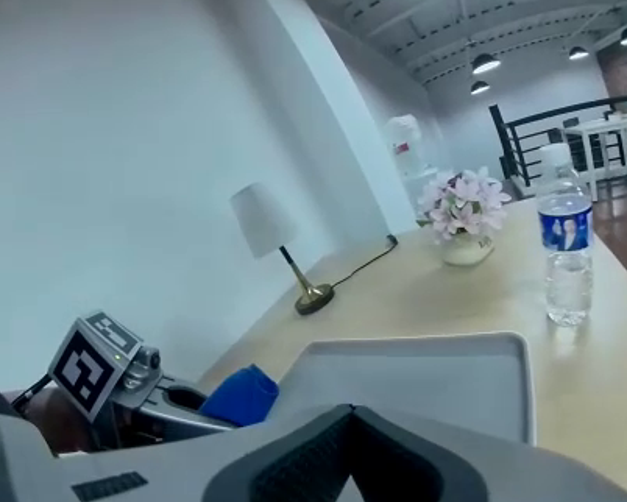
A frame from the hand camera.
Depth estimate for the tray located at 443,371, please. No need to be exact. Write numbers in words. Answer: Two hundred forty-five millimetres.
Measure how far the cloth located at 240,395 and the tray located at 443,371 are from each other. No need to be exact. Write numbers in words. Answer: Two hundred forty-four millimetres.
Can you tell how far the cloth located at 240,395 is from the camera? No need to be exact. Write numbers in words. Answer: Two hundred one millimetres.
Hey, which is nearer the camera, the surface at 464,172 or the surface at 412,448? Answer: The surface at 412,448.
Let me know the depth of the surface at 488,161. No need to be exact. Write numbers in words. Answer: Four thousand fifty-five millimetres.
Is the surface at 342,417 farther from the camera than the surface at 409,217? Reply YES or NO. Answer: NO.
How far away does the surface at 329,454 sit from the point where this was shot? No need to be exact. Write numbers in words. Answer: Seventy-two millimetres.
